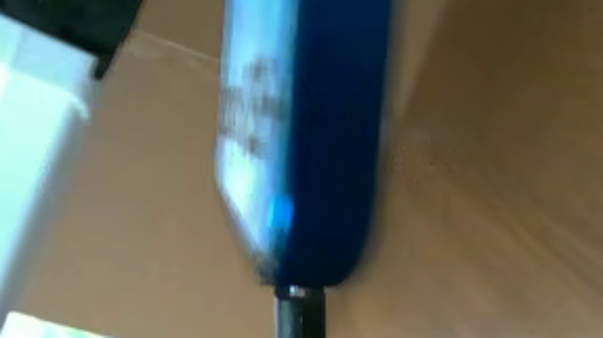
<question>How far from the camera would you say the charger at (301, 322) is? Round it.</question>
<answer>approx. 9 centimetres</answer>
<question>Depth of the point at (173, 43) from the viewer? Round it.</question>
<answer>approx. 80 centimetres</answer>
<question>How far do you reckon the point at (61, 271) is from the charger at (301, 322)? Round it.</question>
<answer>approx. 85 centimetres</answer>
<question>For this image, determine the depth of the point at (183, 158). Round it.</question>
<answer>approx. 85 centimetres</answer>
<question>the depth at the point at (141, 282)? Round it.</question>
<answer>approx. 89 centimetres</answer>
